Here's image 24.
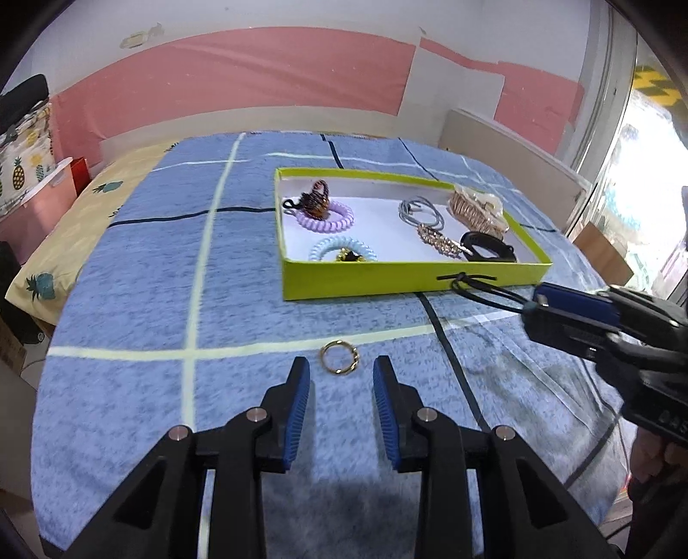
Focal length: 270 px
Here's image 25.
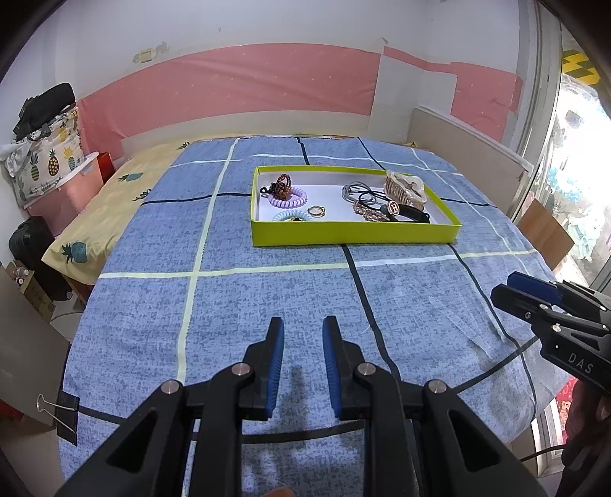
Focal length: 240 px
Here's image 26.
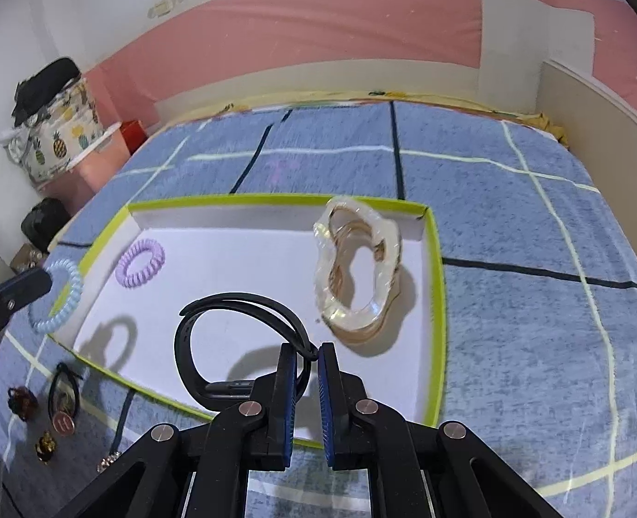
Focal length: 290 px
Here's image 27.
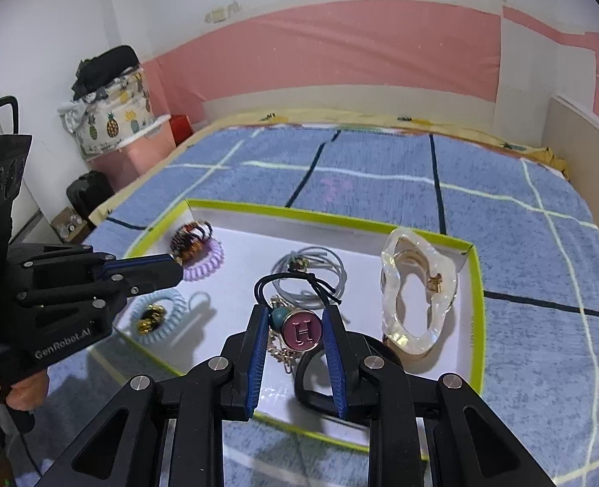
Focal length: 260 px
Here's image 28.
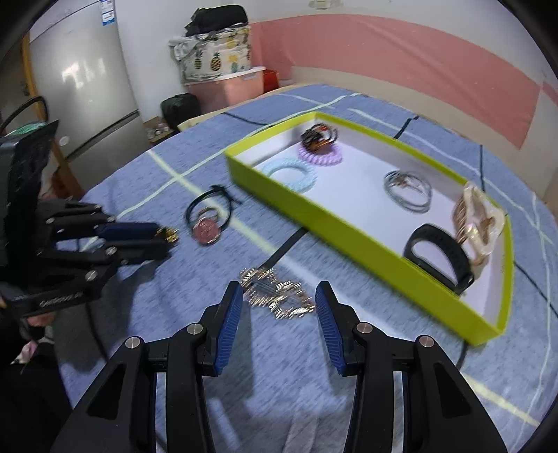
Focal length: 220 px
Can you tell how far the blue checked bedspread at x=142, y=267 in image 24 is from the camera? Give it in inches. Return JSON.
{"value_in": 6.7}
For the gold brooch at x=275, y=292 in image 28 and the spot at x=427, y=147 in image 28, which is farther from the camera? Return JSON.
{"value": "spot at x=427, y=147 in image 28"}
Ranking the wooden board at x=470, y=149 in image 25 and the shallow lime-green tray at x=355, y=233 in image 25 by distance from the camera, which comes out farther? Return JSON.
{"value": "wooden board"}
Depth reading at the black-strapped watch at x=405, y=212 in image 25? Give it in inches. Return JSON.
{"value_in": 12.3}
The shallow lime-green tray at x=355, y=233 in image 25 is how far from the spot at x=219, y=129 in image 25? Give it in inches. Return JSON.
{"value_in": 55.8}
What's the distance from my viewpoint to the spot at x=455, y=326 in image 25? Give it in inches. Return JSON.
{"value_in": 7.5}
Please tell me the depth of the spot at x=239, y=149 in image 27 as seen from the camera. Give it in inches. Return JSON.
{"value_in": 16.4}
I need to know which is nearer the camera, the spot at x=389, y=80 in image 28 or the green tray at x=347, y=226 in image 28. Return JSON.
{"value": "green tray at x=347, y=226 in image 28"}
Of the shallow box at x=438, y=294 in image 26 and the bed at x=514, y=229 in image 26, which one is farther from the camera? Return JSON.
{"value": "bed"}
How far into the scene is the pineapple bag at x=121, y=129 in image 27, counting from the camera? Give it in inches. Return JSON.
{"value_in": 39.7}
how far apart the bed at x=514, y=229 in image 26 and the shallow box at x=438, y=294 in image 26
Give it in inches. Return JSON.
{"value_in": 5.2}
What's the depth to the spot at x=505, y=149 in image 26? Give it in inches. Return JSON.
{"value_in": 11.3}
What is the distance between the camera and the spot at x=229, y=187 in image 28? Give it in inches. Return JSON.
{"value_in": 8.1}
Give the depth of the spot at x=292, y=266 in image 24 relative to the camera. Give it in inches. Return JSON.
{"value_in": 5.9}
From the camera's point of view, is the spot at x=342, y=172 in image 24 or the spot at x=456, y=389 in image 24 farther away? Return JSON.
{"value": "spot at x=342, y=172 in image 24"}
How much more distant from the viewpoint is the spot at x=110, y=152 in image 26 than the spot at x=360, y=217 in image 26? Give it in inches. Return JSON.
{"value_in": 35.3}
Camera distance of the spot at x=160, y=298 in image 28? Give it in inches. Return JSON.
{"value_in": 5.3}
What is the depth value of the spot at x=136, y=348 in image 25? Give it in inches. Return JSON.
{"value_in": 6.1}
